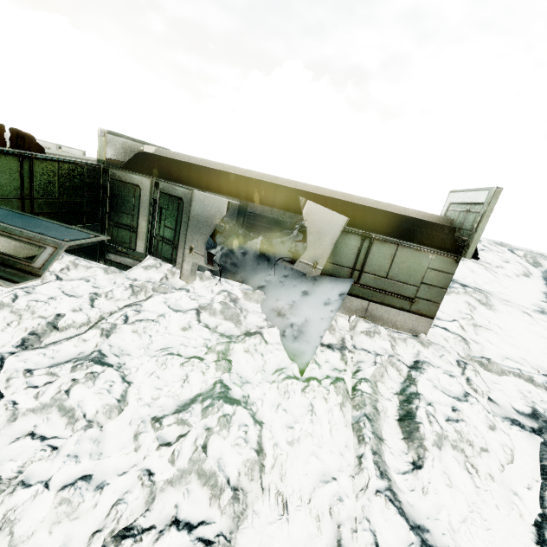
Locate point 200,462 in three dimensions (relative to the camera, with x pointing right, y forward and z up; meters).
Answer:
(-1.00, 3.79, -2.59)

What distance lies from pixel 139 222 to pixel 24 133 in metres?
3.28

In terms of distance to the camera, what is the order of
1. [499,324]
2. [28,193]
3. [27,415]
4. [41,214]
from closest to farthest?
[27,415]
[28,193]
[41,214]
[499,324]

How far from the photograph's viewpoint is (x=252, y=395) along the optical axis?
498cm

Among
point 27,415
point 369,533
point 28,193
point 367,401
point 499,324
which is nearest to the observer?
point 369,533

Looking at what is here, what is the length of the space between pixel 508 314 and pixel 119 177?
14.3 metres

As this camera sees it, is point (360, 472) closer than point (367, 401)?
Yes

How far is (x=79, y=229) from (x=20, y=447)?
3.54 metres

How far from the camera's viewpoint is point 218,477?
12.1ft

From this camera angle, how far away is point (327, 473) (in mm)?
4119

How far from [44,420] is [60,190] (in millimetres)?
6214

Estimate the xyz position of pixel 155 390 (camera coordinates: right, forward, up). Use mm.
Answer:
(-1986, 4667, -1973)

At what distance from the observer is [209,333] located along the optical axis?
622 centimetres

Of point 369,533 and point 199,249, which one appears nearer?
point 369,533

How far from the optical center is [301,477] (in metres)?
4.03

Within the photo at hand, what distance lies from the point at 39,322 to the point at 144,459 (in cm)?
381

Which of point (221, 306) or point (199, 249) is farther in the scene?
point (199, 249)

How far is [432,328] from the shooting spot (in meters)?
8.41

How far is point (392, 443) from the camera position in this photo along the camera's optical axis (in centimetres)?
484

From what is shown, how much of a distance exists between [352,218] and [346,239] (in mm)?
764

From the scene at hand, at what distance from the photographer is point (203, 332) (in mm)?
6201

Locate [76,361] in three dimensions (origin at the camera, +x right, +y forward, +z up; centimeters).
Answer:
(-338, 476, -151)

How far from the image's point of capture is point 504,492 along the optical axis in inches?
175
